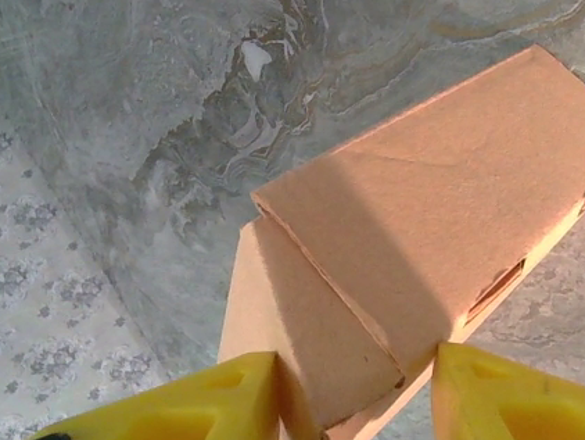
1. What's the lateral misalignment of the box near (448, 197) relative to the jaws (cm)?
Right: 2 centimetres.
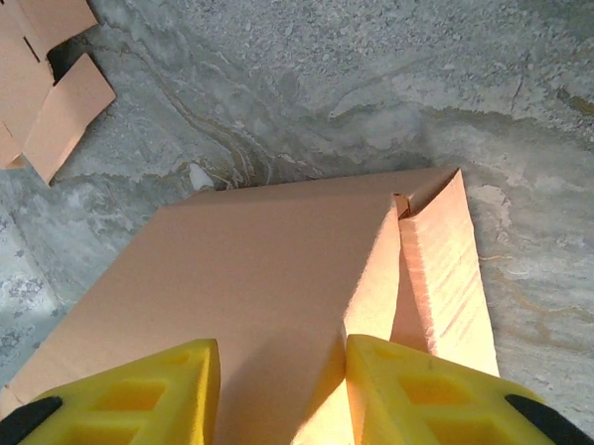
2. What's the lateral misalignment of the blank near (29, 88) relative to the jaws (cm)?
Left: 20 centimetres.
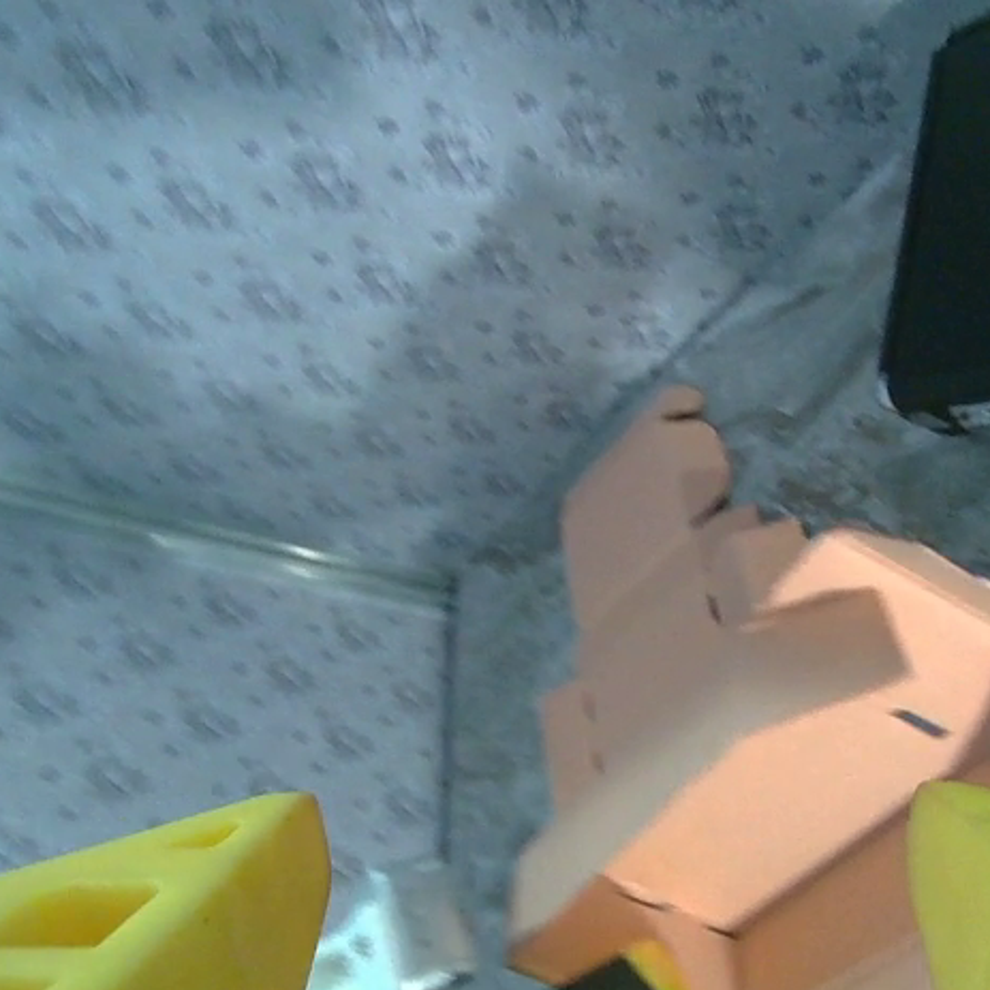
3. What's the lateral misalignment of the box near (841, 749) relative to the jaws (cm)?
Right: 8 centimetres.
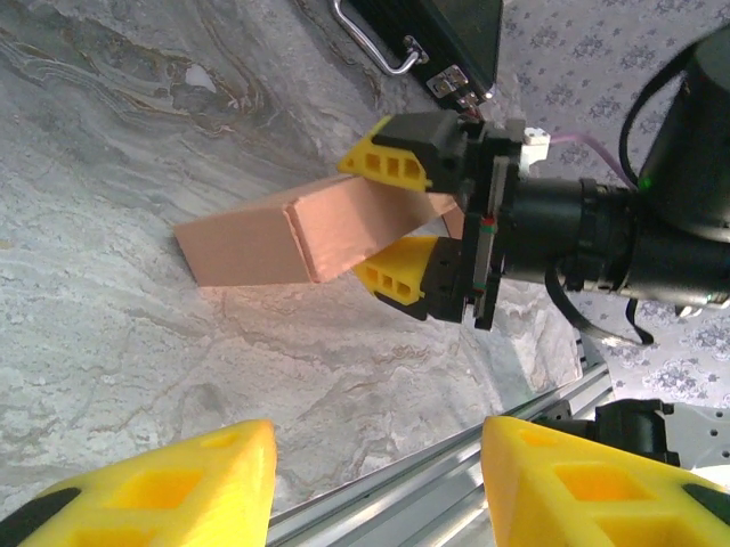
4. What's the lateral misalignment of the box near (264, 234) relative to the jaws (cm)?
Left: 5 centimetres.
